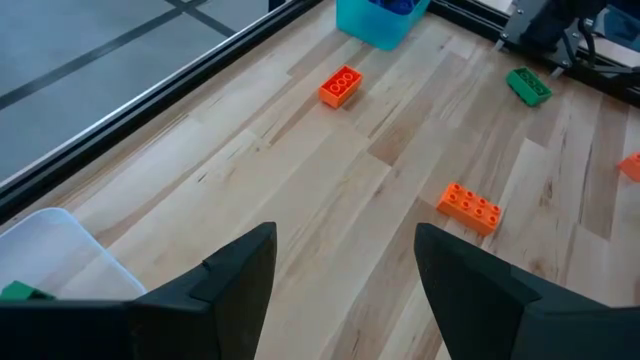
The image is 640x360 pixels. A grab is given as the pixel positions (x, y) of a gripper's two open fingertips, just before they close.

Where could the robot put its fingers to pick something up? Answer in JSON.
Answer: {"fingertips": [[310, 87], [366, 97]]}

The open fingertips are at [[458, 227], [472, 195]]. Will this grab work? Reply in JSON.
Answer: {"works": true}

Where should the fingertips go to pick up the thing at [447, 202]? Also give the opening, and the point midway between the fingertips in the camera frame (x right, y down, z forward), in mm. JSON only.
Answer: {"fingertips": [[458, 180], [479, 247]], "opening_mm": 86, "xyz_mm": [168, 33, 371]}

